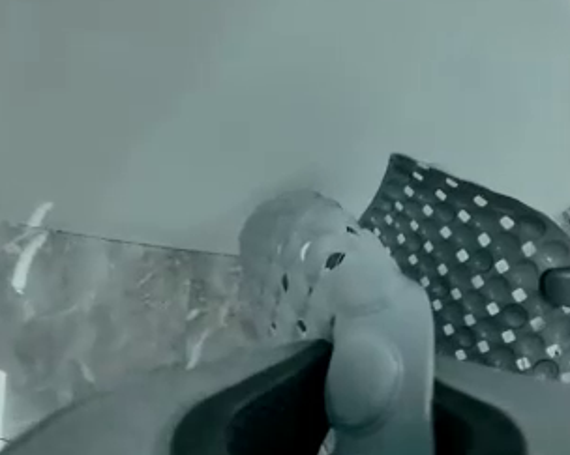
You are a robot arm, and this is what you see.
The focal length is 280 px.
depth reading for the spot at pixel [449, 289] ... 0.19 metres
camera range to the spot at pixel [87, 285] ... 0.41 metres
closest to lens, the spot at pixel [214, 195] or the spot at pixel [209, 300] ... the spot at pixel [214, 195]
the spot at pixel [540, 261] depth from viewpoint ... 0.14 metres
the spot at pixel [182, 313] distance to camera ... 0.43 metres
